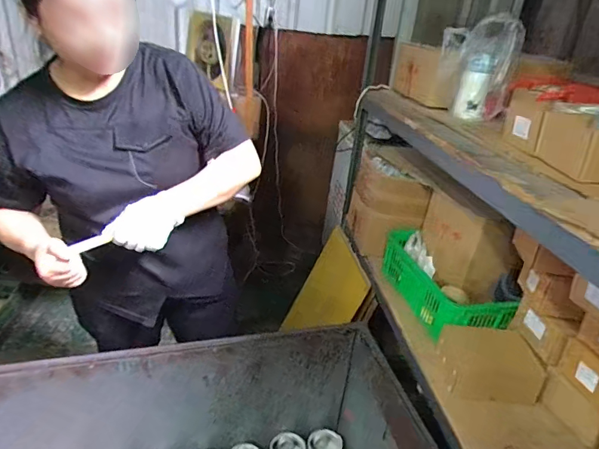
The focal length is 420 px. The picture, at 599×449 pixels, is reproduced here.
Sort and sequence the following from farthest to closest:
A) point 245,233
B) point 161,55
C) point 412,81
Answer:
1. point 245,233
2. point 412,81
3. point 161,55

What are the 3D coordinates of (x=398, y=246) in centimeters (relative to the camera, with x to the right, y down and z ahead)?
(31.1, 7.1, 131.8)

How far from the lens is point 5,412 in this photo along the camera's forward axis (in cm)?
94.7

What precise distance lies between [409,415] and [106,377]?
0.726m

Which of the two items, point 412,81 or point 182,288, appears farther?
point 412,81

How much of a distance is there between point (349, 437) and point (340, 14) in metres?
2.017

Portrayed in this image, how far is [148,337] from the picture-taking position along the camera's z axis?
1116 millimetres

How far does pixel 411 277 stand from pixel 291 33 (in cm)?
162.7

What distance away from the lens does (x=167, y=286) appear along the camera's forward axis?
93.2 cm

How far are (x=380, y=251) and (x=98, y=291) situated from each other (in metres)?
0.974

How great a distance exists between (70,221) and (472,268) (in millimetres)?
1005

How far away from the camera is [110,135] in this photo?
0.852 meters

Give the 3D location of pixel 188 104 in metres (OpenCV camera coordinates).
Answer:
(-0.233, -0.252, 0.876)

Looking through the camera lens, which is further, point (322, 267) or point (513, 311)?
point (322, 267)

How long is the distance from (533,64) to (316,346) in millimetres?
1093

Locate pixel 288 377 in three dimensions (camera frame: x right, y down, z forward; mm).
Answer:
(-31, 439, 1204)

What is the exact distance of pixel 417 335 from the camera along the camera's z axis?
1134 mm

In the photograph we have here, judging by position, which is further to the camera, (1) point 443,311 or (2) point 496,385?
(1) point 443,311

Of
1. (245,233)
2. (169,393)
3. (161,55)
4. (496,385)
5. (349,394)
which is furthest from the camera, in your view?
(245,233)

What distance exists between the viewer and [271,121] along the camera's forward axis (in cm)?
242.1

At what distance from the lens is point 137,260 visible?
81.4 centimetres

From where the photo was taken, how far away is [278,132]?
100.15 inches

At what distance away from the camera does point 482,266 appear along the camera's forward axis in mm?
1145
